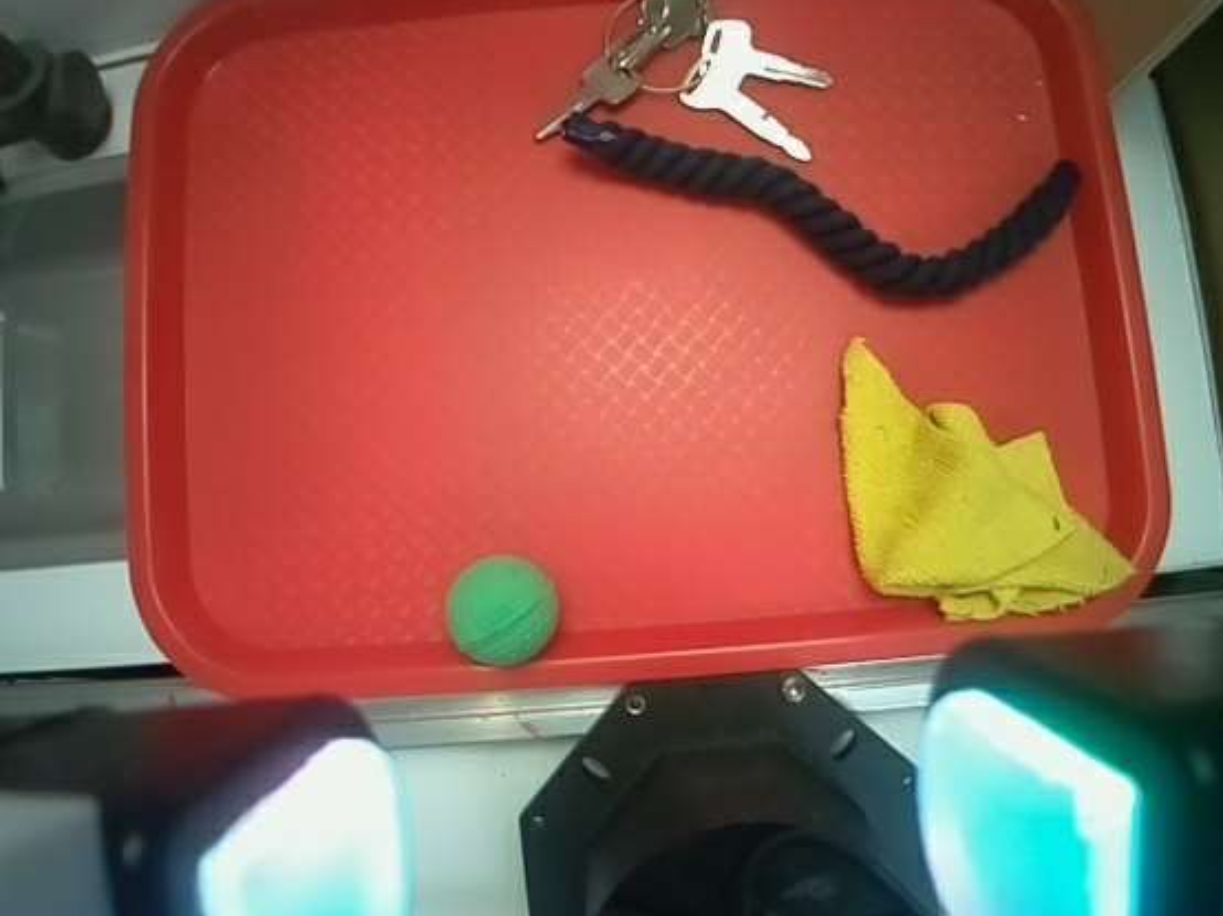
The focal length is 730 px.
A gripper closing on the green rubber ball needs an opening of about 3.9cm.
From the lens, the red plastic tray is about 29.2cm away.
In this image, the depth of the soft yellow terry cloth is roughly 26.9cm.
